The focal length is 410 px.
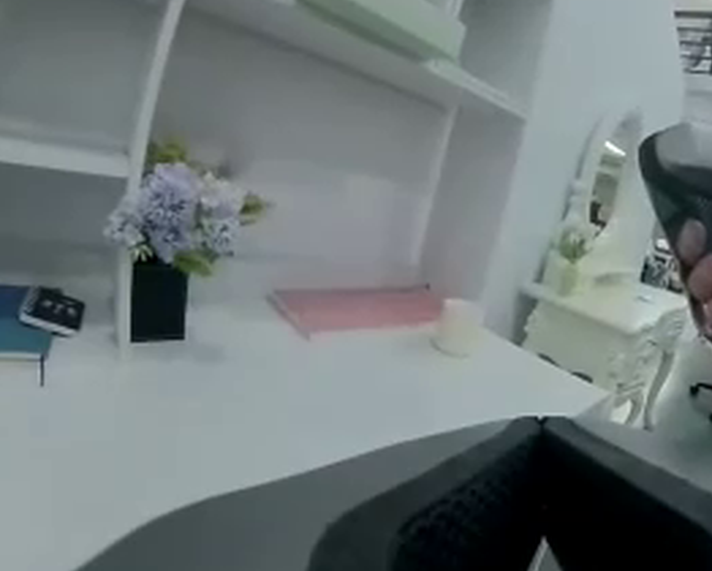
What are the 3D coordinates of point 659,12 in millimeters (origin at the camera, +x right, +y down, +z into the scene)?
(1319, -1311, 1292)

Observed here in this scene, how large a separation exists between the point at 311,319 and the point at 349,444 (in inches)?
13.41

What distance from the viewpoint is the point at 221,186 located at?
501 millimetres

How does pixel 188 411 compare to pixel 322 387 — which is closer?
pixel 188 411

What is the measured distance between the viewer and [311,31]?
60.8 centimetres

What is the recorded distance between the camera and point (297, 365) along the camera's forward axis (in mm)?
667

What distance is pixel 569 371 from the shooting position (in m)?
1.262

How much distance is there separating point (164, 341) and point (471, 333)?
0.514 meters

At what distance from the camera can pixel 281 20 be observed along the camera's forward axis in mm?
583

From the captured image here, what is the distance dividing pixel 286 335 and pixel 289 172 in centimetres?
31.8

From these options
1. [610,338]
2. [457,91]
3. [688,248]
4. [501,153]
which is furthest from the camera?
[610,338]

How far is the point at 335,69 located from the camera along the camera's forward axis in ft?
2.639

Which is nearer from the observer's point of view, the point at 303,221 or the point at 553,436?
the point at 553,436

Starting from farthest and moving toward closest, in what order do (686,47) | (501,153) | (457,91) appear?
(686,47), (501,153), (457,91)

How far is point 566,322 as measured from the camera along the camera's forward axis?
4.133 feet

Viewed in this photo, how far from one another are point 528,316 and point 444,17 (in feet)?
3.987

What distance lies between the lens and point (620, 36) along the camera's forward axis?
1196 millimetres

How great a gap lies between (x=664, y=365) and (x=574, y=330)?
0.874 meters

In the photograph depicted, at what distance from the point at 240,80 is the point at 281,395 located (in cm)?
53.5

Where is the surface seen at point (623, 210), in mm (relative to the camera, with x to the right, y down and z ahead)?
(1239, -338, 1634)

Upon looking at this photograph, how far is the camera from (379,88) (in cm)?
86.4

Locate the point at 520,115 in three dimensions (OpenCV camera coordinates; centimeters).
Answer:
(33.1, -36.6, 78.2)

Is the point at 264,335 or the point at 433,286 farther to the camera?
the point at 433,286
